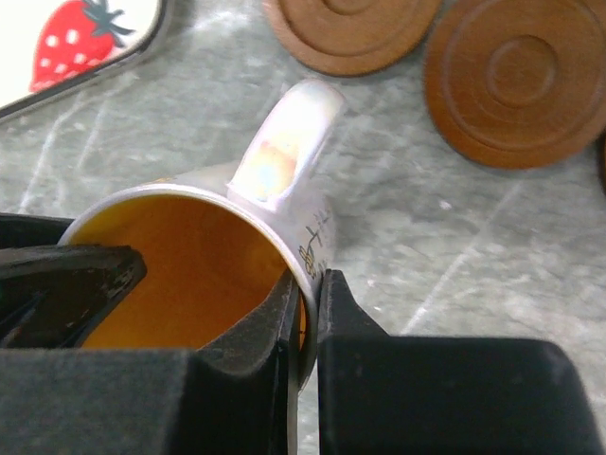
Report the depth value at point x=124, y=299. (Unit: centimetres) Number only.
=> 16.2
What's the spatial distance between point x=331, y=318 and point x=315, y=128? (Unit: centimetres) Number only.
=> 5.9
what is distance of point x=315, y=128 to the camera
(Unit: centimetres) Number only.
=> 12.4
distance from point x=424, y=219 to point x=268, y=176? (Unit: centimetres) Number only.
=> 15.7
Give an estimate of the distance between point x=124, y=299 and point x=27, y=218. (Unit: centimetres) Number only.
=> 4.5
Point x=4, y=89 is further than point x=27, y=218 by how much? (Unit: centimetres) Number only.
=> 17.8
